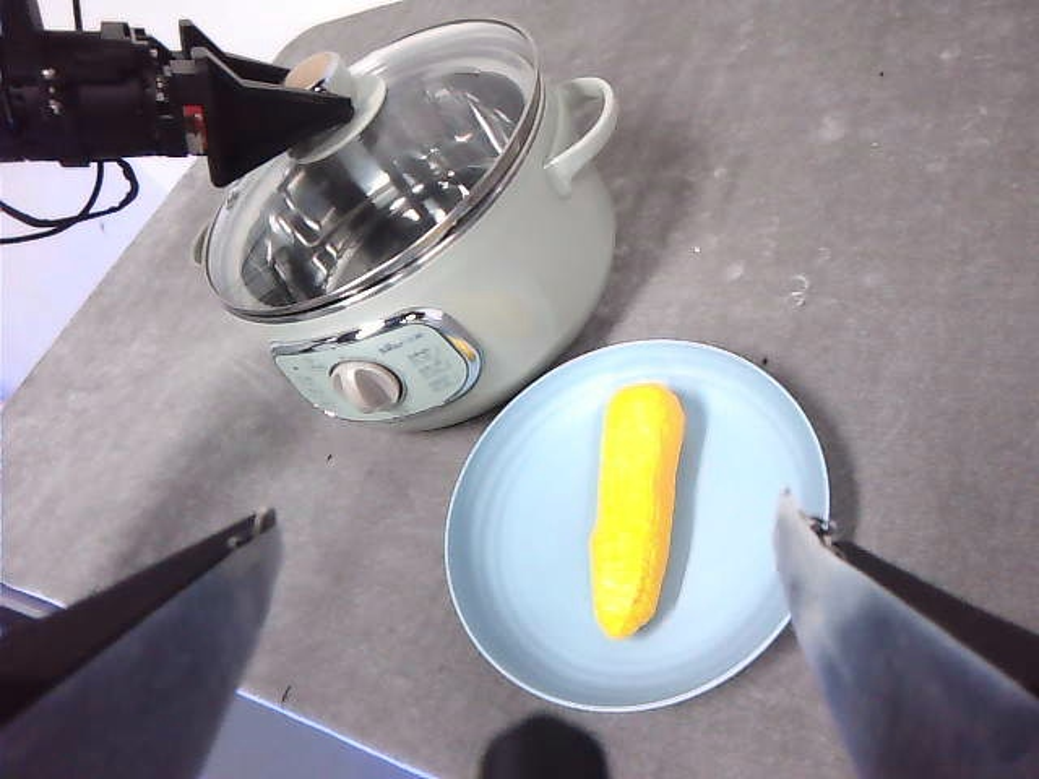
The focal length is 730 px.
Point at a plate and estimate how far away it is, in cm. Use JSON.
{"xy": [521, 515], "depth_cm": 40.9}
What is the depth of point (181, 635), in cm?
9.7
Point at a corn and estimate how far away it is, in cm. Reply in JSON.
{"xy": [643, 426], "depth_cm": 36.8}
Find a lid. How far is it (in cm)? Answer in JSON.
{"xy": [341, 211], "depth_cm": 52.5}
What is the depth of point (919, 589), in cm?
10.2
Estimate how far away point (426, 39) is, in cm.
47.9
